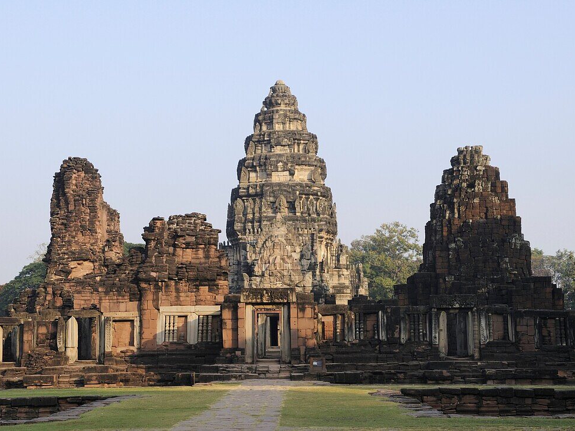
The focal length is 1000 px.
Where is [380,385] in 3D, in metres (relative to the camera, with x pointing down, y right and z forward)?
(4.33, 2.37, 25.43)

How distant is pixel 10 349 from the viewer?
37296 millimetres

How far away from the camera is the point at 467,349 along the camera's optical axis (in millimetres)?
33619

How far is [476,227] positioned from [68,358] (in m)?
17.3

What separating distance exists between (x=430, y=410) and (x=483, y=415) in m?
1.82

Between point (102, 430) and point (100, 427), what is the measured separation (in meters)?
0.52

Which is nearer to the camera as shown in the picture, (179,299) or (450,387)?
(450,387)

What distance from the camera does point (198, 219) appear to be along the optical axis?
3768 cm

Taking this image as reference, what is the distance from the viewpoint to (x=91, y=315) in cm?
3456

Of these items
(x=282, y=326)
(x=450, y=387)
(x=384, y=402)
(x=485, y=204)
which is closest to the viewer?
(x=384, y=402)

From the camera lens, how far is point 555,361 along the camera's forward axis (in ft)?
106

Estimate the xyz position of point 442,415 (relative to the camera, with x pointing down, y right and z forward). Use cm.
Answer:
(339, 262, 1687)

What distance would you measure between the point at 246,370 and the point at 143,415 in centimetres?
1136

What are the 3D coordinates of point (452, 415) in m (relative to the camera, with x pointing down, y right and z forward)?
(3.54, 2.92, 17.64)

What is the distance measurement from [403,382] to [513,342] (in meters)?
8.02

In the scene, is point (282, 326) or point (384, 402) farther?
point (282, 326)

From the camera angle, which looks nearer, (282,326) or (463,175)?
(282,326)

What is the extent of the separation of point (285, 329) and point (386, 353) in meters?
4.22

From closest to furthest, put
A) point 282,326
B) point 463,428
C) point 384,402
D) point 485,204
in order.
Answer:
point 463,428 < point 384,402 < point 282,326 < point 485,204

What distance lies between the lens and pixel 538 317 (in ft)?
111

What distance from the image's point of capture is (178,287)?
113 feet

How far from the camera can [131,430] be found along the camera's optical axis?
49.4 ft

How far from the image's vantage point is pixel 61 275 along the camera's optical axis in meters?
45.0
